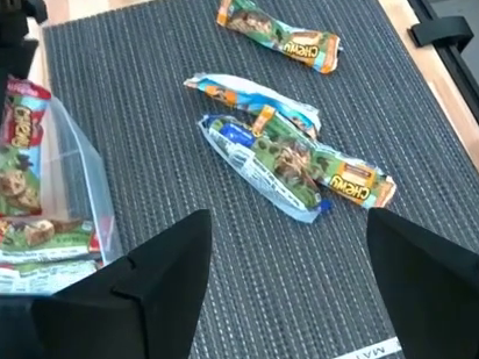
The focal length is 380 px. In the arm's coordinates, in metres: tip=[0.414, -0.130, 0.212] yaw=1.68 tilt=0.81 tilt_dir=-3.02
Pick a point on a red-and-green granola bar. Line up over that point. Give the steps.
Red-and-green granola bar: pixel (21, 148)
Going straight down, the gripper lands at: (276, 304)
Offset right in the image ≈ -0.190 m
Offset up in the image ≈ 0.101 m
Image right, in the arm's axes = (cos(yaw), sin(yaw)) = (cos(1.68), sin(1.68)) = (-0.109, 0.994)
Image up, in the arm's axes = (-sin(yaw), cos(yaw)) = (-0.994, -0.109)
Move = offset right × image right + offset up × image up = -0.190 × (-0.109, 0.994) + 0.101 × (-0.994, -0.109) = (-0.080, -0.200) m
Goal = tip + move = (0.414, -0.130) + (-0.080, -0.200) = (0.334, -0.330) m
Length of the move = √((-0.080)² + (-0.200)²) = 0.215 m
Lined up already (within 0.02 m)? 0.215 ≥ 0.02, so no
